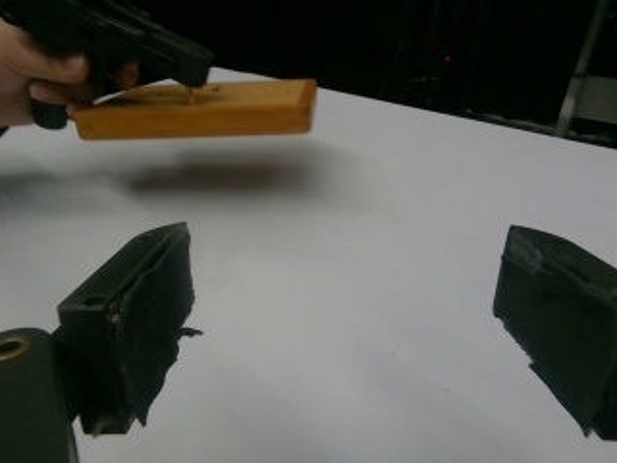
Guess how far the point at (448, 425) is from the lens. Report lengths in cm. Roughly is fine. 19 cm
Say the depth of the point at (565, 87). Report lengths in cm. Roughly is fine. 167 cm
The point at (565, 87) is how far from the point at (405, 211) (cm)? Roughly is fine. 173 cm
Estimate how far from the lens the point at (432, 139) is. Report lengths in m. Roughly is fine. 0.45 m
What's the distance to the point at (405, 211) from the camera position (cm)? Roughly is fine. 33 cm
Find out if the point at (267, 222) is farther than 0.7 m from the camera no
